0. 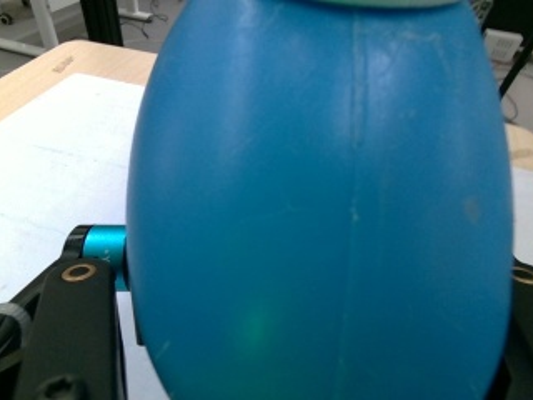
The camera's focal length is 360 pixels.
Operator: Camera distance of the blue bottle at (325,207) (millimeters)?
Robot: 50 millimeters
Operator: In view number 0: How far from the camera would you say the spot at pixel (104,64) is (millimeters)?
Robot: 438 millimeters
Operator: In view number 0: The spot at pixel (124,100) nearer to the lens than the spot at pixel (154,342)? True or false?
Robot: false
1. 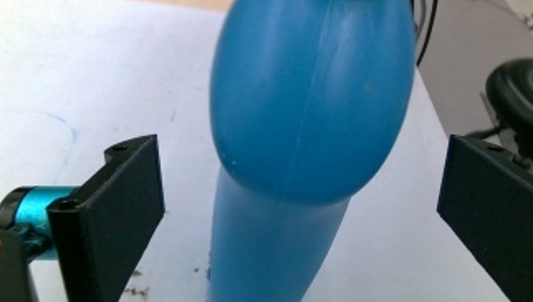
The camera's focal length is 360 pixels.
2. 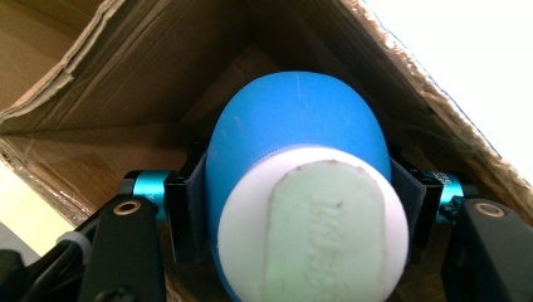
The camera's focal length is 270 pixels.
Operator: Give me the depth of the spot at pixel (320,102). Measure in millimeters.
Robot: 83 millimeters
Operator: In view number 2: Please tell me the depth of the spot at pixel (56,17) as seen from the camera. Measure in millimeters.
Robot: 187 millimeters
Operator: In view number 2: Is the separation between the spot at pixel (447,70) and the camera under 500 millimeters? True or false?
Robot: true
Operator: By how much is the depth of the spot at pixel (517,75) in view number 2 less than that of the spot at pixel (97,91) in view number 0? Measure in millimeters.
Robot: 129 millimeters
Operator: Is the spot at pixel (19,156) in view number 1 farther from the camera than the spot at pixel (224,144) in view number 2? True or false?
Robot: true
